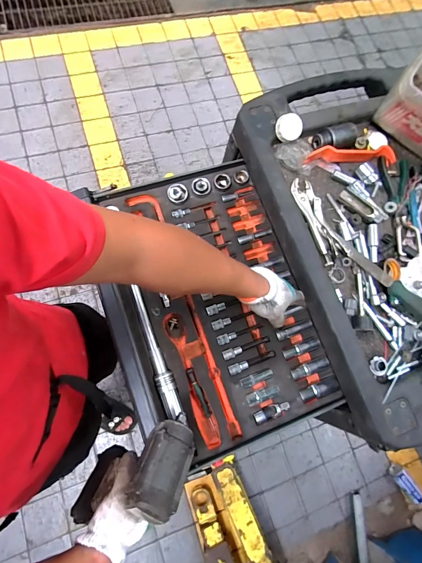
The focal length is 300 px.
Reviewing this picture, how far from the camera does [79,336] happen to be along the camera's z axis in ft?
1.967

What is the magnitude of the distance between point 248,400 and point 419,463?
1499mm

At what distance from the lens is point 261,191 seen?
615mm

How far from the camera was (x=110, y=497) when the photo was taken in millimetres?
412

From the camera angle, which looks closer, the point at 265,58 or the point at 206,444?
the point at 206,444

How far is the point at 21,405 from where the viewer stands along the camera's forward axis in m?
0.329

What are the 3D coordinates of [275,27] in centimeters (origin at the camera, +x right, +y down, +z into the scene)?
(41.1, -161.8, 194.4)

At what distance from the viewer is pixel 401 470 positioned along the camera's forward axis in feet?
4.665

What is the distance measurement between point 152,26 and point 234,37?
48.9 cm

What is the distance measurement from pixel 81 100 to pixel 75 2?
2.573 ft

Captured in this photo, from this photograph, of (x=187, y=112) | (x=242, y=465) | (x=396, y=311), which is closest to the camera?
(x=396, y=311)

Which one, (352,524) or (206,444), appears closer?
(206,444)

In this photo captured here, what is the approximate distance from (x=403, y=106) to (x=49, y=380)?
2.489 feet

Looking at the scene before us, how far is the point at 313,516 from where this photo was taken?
1.350m

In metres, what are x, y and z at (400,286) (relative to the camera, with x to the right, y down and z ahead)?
(0.343, 0.009, 0.550)

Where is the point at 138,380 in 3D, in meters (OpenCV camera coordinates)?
(-0.123, 0.168, 0.518)

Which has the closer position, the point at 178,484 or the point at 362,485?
the point at 178,484

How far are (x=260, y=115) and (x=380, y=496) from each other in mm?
1705

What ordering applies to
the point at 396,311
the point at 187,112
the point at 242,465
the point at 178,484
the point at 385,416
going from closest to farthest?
the point at 178,484 < the point at 385,416 < the point at 396,311 < the point at 242,465 < the point at 187,112

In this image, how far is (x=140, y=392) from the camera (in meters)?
0.513

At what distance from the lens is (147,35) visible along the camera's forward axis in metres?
1.795

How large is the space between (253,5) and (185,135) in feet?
3.554

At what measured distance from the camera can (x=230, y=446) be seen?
21.44 inches
